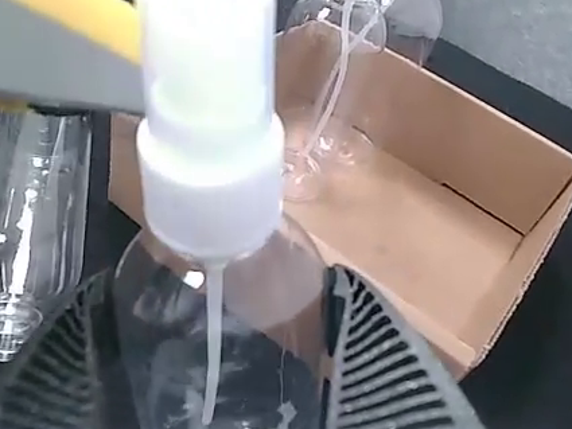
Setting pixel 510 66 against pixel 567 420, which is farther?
pixel 510 66

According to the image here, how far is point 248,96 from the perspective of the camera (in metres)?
0.084

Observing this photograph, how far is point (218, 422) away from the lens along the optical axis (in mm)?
122

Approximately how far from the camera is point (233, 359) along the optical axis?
114 millimetres

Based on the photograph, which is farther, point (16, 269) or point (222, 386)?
point (16, 269)

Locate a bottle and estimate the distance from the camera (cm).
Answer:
(218, 363), 11.4 cm

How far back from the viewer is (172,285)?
10.9 centimetres

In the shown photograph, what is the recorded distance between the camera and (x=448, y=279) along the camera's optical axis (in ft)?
0.915

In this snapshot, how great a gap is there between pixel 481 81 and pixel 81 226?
0.286 meters

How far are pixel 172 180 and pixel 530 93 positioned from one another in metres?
0.370

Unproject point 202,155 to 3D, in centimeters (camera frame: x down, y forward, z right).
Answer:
(-0.9, 8.7, -1.2)

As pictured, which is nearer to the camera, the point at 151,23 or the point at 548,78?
the point at 151,23

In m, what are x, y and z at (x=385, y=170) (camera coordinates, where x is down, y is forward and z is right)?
(-0.023, 0.317, 0.051)

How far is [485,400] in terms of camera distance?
0.792 feet

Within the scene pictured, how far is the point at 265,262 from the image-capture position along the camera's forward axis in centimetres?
10.9

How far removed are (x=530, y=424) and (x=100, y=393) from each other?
191mm

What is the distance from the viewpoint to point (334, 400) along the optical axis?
9.6cm

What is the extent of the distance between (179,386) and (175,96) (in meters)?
0.061
